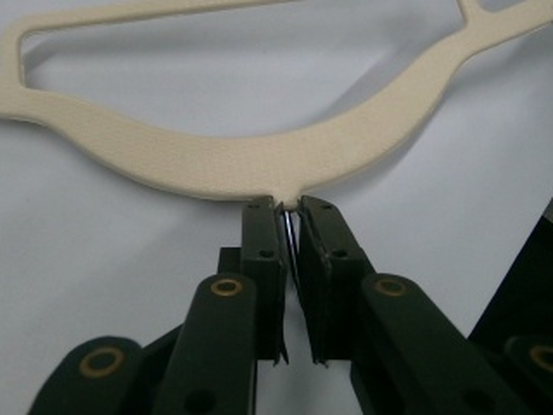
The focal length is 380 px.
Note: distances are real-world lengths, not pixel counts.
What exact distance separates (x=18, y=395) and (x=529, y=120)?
18.5cm

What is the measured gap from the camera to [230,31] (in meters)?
0.136

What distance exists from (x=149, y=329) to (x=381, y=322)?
0.062 m

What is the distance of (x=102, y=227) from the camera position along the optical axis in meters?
0.105

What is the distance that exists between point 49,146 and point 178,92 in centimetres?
4.4

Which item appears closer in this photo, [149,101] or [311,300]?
[311,300]

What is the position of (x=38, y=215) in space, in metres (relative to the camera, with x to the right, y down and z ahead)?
(-0.068, 0.002, 0.103)

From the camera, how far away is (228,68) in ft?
0.429

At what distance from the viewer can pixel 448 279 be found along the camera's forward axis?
0.386 ft

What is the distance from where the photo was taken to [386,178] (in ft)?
0.384

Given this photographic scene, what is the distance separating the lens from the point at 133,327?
9.7 centimetres

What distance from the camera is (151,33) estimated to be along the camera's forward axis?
0.130 metres

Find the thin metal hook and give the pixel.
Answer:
(289, 236)

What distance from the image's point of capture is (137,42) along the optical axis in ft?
0.420

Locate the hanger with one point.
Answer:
(228, 159)

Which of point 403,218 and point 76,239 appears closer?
point 76,239

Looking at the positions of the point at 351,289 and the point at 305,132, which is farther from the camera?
the point at 305,132

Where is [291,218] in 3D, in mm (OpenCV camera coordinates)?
(4, 3, 97)

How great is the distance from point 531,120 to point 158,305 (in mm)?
147
